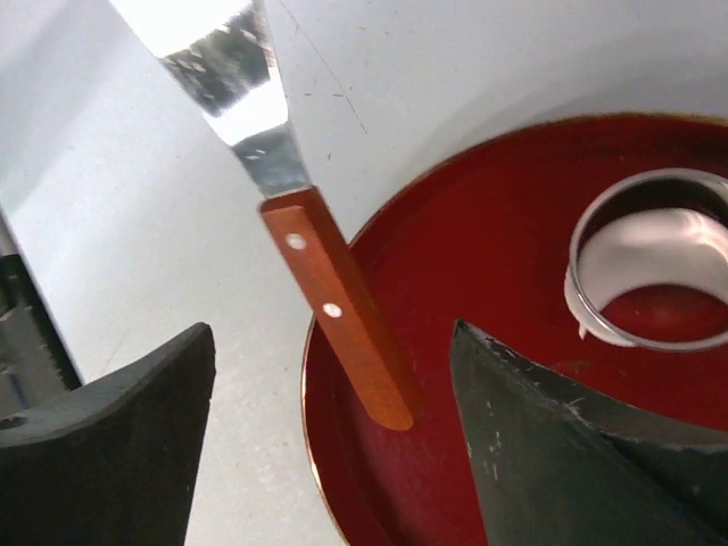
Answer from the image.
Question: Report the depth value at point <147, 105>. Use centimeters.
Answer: roughly 33.0 cm

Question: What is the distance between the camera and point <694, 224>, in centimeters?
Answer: roughly 20.8 cm

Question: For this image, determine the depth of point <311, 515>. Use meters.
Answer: roughly 0.328 m

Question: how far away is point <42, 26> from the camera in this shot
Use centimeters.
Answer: roughly 35.6 cm

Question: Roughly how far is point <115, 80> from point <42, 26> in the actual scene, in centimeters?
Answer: roughly 8.6 cm

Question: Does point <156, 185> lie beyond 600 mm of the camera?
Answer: no

